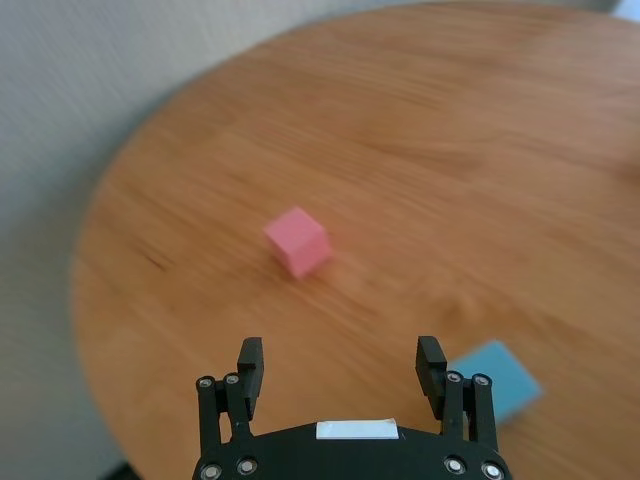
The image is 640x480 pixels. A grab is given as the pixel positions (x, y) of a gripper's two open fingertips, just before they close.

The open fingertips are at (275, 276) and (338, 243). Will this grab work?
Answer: Yes

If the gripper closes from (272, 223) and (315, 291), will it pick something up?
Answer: Yes

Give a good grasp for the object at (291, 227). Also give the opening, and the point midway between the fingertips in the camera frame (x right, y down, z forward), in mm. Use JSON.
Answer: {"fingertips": [[269, 272], [328, 229]], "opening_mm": 53, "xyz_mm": [-11, 5, 280]}

